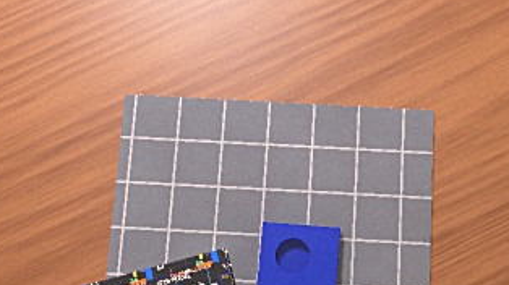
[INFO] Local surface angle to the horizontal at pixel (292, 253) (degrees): 0°
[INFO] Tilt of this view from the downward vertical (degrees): 13°
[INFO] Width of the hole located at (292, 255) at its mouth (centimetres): 3 cm
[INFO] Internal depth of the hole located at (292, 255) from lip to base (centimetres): 1 cm
